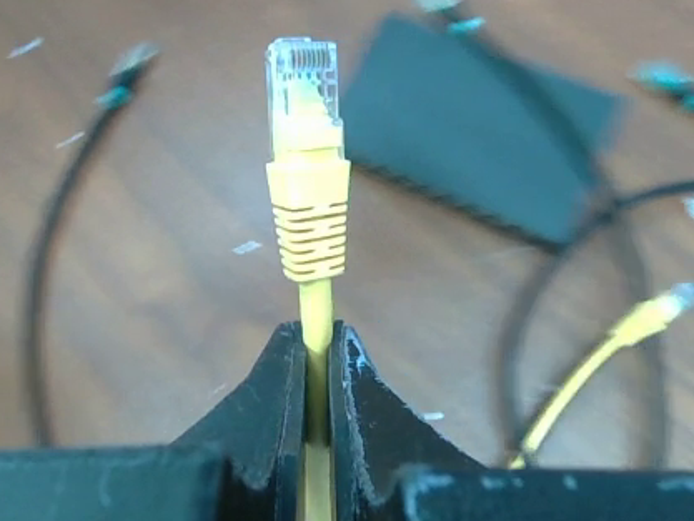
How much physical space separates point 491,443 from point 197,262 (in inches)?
8.18

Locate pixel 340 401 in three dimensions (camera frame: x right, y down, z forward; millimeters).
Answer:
(-1, 21, 98)

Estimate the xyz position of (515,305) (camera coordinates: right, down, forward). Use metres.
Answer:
(0.099, 0.026, 0.390)

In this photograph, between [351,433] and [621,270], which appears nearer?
[351,433]

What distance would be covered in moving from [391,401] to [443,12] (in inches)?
15.69

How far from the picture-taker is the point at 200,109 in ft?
1.450

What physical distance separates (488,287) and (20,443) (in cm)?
30.0

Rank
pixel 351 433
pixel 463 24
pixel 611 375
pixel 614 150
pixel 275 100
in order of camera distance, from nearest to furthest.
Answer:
pixel 351 433
pixel 275 100
pixel 611 375
pixel 614 150
pixel 463 24

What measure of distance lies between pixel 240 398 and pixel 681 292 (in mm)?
354

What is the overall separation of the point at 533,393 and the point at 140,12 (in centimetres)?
37.3

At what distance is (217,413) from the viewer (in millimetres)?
93

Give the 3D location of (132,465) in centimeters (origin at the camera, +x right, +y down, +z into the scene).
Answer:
(-1.1, 1.1, 3.4)

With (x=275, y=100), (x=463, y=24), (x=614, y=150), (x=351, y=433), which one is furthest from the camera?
(x=463, y=24)

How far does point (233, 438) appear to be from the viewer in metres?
0.083

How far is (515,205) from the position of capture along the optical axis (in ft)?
1.244

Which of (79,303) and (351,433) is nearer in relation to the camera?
(351,433)

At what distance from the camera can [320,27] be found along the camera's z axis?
0.450m

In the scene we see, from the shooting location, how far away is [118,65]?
45.7cm

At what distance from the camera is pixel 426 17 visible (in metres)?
0.445

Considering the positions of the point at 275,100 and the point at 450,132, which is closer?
the point at 275,100

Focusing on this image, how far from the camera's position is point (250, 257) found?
411 millimetres

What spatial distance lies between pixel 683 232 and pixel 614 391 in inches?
4.13

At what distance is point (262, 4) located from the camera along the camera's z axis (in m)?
0.459
